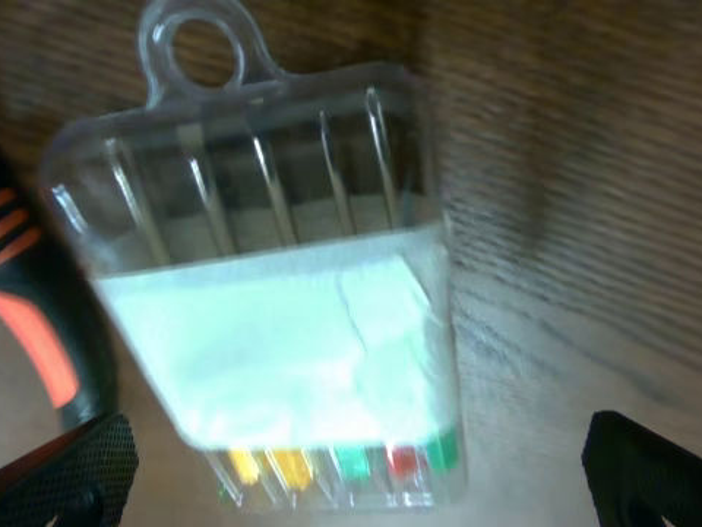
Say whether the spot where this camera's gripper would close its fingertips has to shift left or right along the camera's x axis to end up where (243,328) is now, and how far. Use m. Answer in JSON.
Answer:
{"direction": "left", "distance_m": 0.024}

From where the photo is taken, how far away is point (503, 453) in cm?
15.7

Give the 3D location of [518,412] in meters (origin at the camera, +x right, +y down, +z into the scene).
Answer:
(0.052, 0.046, 0.147)

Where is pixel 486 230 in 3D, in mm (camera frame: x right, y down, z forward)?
(33, -8, 115)

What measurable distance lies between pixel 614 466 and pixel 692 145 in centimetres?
7.1

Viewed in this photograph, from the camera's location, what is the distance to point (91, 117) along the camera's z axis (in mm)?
105

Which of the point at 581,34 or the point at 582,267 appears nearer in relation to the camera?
the point at 581,34

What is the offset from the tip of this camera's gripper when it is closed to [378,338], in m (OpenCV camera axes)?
(0.006, -0.018, 0.008)

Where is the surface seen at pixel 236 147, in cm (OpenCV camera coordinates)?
(-2.5, -2.6, 10.5)

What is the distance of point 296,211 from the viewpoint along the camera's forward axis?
0.11 metres

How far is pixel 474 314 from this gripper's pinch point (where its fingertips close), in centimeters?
5.1

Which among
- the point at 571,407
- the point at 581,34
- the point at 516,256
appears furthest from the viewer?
the point at 571,407

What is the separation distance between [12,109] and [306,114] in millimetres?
66

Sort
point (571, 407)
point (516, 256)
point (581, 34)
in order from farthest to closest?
1. point (571, 407)
2. point (516, 256)
3. point (581, 34)

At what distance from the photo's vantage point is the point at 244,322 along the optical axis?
103 mm

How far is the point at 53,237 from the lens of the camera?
0.12 m

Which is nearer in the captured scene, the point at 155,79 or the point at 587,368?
the point at 155,79

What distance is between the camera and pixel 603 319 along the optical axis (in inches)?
5.02

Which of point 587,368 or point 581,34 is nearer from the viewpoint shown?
point 581,34

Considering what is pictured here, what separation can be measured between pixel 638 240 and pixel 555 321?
2.9 cm

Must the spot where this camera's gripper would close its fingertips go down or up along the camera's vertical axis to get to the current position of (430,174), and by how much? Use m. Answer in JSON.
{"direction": "up", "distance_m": 0.055}

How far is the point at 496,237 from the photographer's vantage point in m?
0.12

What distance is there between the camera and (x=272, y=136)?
0.339 feet

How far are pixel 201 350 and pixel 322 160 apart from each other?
51 mm

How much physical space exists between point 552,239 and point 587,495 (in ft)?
0.35

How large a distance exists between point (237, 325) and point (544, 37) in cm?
8.7

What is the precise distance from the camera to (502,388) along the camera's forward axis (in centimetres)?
14.2
